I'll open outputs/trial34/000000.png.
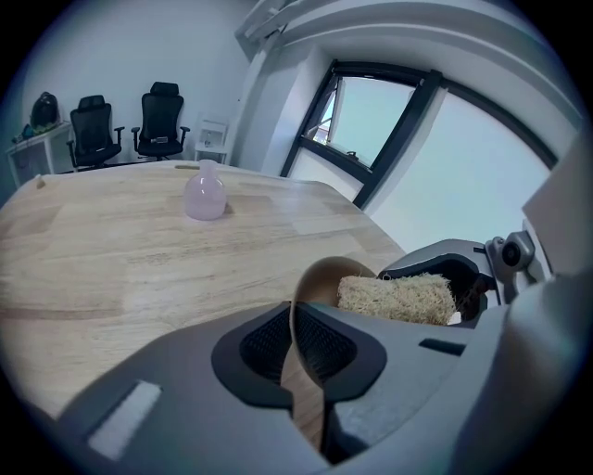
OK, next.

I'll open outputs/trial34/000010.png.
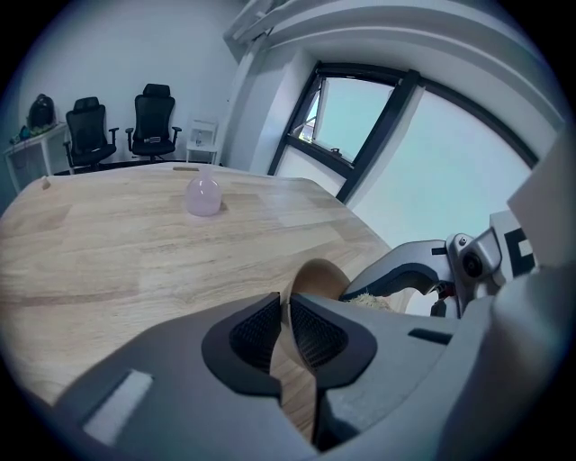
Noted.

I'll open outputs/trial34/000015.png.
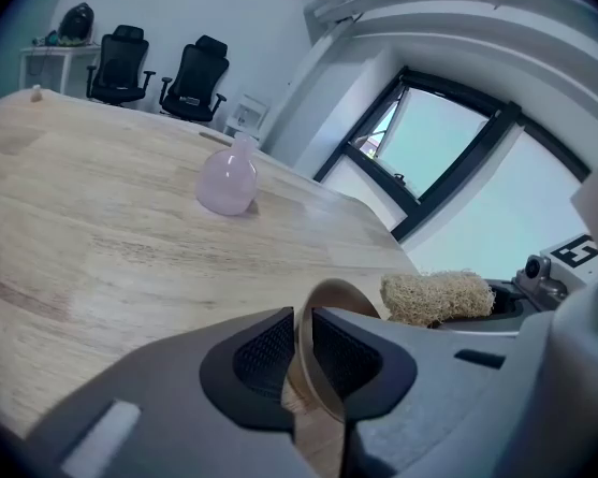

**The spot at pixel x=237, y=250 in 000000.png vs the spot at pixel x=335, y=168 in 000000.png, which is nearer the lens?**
Comparing how far the spot at pixel x=237, y=250 in 000000.png and the spot at pixel x=335, y=168 in 000000.png are from the camera, the nearer is the spot at pixel x=237, y=250 in 000000.png.

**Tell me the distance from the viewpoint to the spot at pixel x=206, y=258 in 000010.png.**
The spot at pixel x=206, y=258 in 000010.png appears at a camera distance of 19.3 cm.

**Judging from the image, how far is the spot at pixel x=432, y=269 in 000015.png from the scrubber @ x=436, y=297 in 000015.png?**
distance from the spot at pixel x=432, y=269 in 000015.png to the scrubber @ x=436, y=297 in 000015.png is roughly 92.5 cm

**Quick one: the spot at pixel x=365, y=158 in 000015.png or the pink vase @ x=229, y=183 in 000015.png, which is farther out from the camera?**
Of the pink vase @ x=229, y=183 in 000015.png and the spot at pixel x=365, y=158 in 000015.png, the more distant from the viewpoint is the spot at pixel x=365, y=158 in 000015.png.

